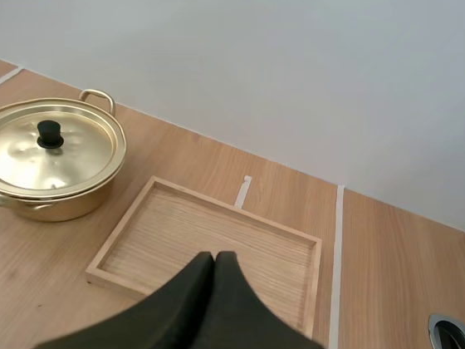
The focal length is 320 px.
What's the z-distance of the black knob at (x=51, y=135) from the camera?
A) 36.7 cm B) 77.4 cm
A
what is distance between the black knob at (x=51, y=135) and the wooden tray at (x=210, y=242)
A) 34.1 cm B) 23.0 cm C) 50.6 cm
B
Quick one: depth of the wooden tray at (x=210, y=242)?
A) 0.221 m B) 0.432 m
B
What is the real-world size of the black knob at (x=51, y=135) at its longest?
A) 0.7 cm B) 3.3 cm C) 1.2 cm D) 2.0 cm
B
